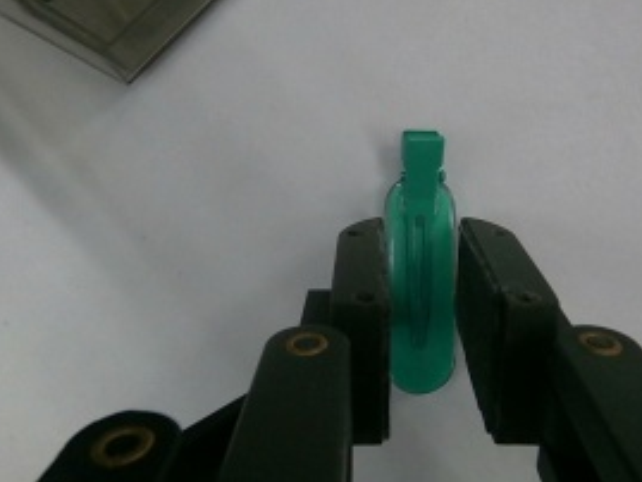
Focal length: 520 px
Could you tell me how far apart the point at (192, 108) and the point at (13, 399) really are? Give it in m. Approx. 0.078 metres
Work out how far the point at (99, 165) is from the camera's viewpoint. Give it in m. Approx. 0.121 metres
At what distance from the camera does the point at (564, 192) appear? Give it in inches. Approx. 4.2 inches
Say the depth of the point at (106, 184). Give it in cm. Approx. 12.1 centimetres
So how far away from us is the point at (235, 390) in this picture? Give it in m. Approx. 0.118 metres
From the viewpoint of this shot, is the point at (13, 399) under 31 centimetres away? Yes
